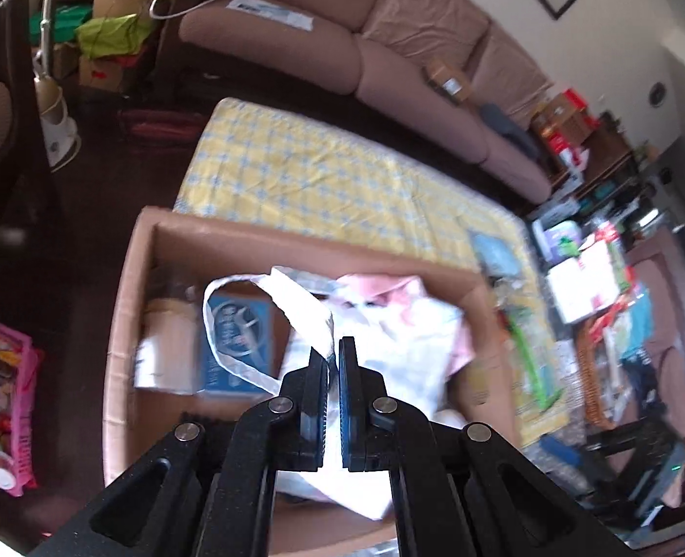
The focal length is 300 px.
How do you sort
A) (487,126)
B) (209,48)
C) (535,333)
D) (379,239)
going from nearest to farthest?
(379,239)
(535,333)
(209,48)
(487,126)

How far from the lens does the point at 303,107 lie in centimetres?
88.4

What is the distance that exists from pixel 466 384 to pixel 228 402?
0.909ft

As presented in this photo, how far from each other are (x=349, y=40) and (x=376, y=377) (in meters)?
1.272

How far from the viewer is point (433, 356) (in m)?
0.230

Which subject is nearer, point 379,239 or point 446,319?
point 446,319

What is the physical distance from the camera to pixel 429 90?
37.05 inches

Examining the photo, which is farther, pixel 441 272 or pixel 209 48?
pixel 209 48

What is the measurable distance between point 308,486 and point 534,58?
238.0 cm

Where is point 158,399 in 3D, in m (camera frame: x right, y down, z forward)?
(-0.145, 0.098, 0.193)

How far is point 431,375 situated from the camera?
8.84 inches

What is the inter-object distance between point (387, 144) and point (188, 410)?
3.531ft

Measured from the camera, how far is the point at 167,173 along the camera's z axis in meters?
0.743

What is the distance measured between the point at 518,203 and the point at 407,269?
1.452 metres

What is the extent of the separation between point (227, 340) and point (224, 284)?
0.051 meters

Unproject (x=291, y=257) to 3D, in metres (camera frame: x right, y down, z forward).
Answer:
(-0.040, -0.016, 0.238)

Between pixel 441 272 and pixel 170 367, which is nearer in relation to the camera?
pixel 170 367

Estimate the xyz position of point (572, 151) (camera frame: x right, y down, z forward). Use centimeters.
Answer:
(177.7, -95.3, 165.7)

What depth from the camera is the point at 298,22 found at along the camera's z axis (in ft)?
2.394

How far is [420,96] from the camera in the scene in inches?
35.39

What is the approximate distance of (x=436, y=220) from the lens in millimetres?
511

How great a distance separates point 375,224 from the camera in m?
0.415

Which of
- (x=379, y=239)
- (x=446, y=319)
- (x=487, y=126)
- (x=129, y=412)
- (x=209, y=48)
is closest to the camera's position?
(x=129, y=412)
